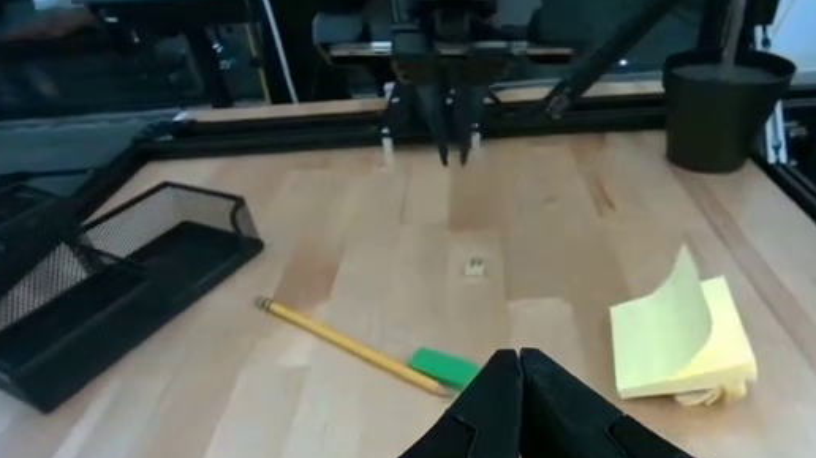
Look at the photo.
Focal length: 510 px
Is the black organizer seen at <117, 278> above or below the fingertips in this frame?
Above
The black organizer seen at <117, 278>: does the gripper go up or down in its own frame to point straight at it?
Down
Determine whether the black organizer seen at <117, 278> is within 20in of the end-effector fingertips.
Yes
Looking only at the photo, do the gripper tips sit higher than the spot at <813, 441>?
Yes
